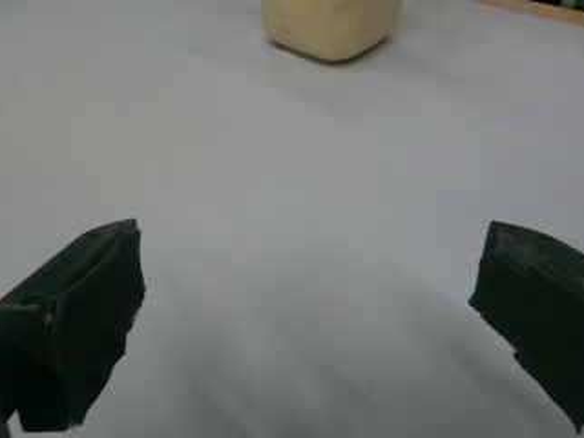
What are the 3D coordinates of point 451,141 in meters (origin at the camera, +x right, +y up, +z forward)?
(0.086, 0.042, 0.221)

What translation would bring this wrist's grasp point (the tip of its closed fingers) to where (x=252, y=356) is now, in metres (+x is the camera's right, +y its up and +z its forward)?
(-0.015, -0.041, 0.023)

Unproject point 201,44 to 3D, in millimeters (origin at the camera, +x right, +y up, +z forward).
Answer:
(-71, 137, 306)

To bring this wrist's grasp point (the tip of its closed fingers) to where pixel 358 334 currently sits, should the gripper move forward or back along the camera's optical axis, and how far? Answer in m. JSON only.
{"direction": "forward", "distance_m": 0.029}

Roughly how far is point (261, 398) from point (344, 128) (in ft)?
0.507

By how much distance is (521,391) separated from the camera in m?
0.130

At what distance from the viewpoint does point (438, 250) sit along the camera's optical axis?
0.553 ft

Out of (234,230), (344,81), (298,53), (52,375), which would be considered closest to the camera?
(52,375)

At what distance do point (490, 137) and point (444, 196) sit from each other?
0.195 feet

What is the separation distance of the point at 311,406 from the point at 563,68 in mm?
287

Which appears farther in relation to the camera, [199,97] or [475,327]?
[199,97]

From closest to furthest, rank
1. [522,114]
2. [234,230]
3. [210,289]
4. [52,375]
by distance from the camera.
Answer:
[52,375] → [210,289] → [234,230] → [522,114]

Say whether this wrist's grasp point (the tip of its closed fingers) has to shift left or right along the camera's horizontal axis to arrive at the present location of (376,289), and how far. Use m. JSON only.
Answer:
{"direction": "right", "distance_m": 0.031}

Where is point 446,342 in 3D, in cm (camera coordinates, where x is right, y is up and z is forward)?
(5.3, -4.3, 14.1)

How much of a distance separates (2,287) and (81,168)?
74 mm

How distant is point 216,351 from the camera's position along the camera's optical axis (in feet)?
0.448

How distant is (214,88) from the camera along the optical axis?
259 millimetres

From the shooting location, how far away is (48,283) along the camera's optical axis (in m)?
0.062

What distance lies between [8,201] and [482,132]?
0.252 metres

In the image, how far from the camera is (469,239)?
0.173 meters

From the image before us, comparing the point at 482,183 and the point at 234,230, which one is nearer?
the point at 234,230

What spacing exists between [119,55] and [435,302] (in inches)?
10.97

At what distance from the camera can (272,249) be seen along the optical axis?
16.8cm

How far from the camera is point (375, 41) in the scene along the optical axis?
28.3 cm

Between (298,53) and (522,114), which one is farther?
(298,53)

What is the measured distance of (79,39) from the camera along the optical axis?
1.023 ft

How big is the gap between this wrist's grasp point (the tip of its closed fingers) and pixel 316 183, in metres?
0.088
